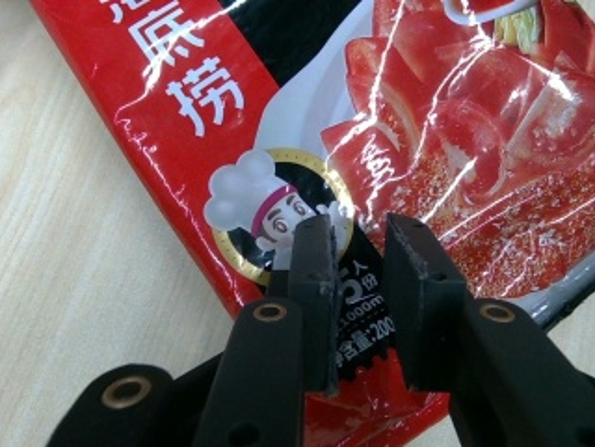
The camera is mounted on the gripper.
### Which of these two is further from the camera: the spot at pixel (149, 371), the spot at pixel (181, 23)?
The spot at pixel (181, 23)

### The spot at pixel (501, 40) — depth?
0.099 m

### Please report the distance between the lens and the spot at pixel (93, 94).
0.102 m

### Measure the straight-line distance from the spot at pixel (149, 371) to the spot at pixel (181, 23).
0.083 m

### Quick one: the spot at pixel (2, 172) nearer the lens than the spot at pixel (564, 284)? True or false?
False

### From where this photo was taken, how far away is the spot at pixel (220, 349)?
0.125 m

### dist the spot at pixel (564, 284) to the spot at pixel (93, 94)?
0.121 m

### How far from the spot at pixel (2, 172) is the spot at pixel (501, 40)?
0.157 m

